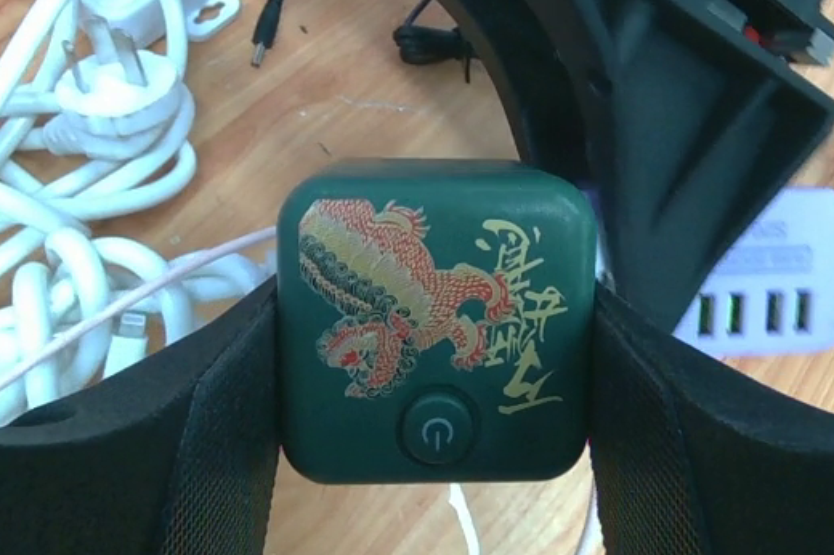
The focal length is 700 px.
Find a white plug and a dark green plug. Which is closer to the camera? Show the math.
White plug: at (122, 95), depth ≈ 20.9 cm
Dark green plug: at (438, 251), depth ≈ 11.8 cm
Depths: 11.8 < 20.9
Answer: dark green plug
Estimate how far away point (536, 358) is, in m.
0.120
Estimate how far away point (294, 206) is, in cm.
11.8
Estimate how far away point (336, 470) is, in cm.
12.0
